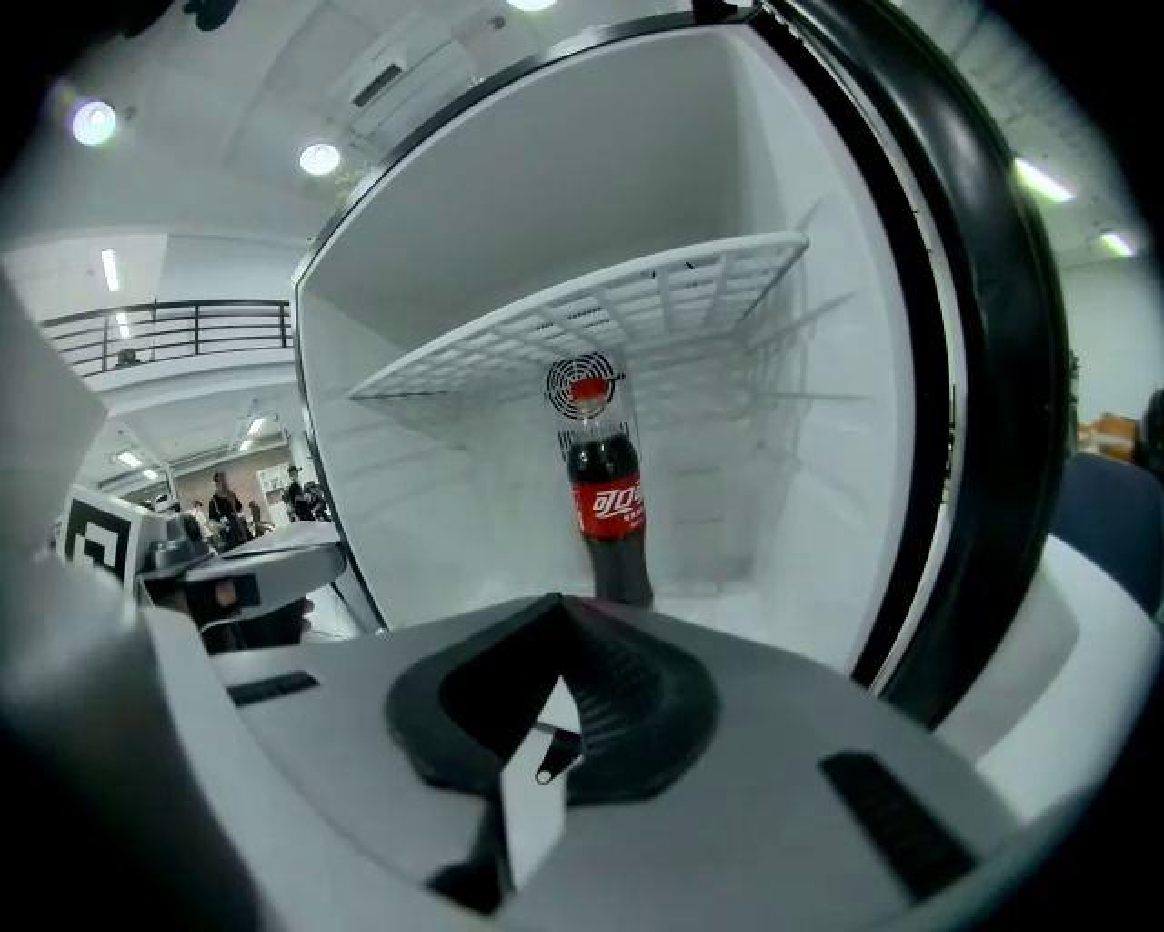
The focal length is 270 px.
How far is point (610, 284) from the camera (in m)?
0.124
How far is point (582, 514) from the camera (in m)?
0.230
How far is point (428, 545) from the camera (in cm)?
29.9
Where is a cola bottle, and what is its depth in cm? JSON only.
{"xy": [601, 461], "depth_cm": 21.8}
